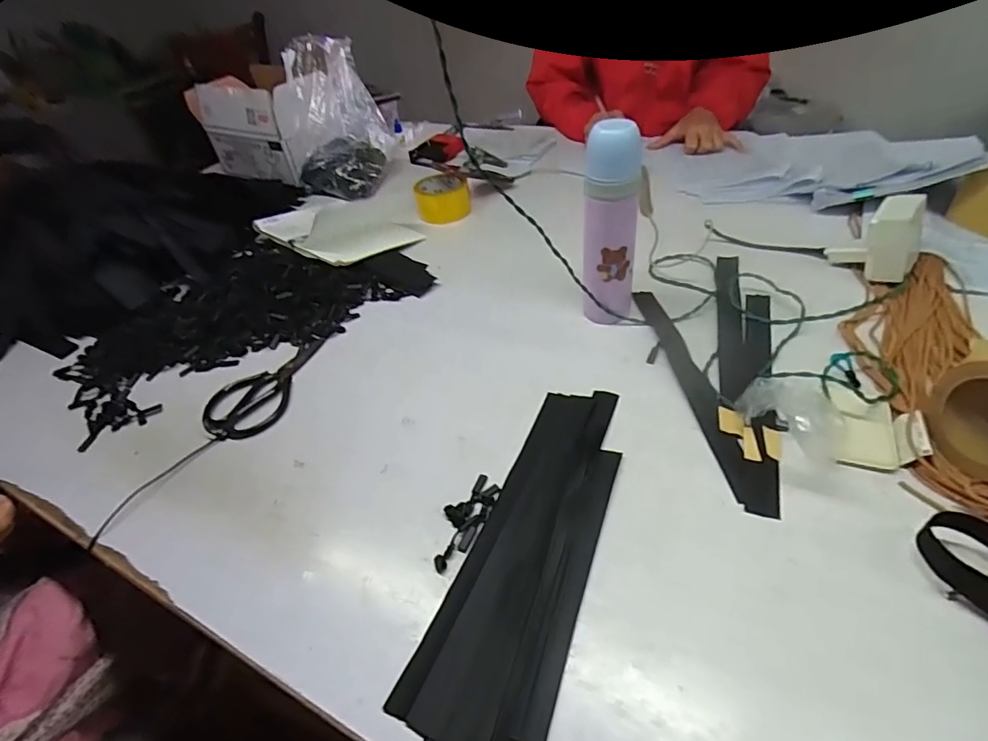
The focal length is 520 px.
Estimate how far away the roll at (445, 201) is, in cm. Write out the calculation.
Edges: (414, 197), (470, 197)
Real size ≈ 11.0 cm
Size in pixels = 470 - 414 = 56 px
Distance from the camera = focal length · real size / size in pixels = 520 · 11.0 / 56 = 102.1 cm
